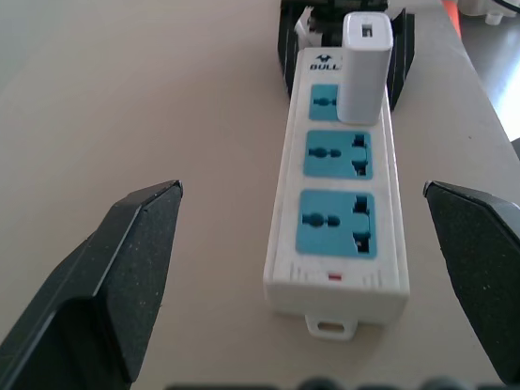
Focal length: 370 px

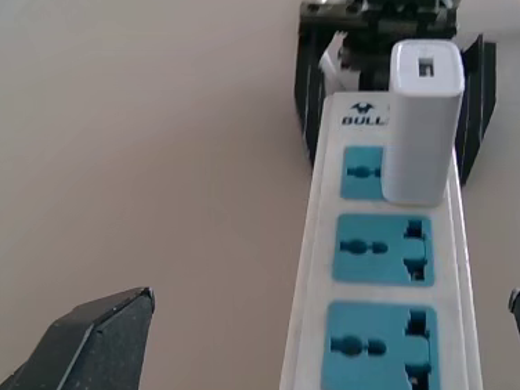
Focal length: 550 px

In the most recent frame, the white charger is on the right.
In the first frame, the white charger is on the right.
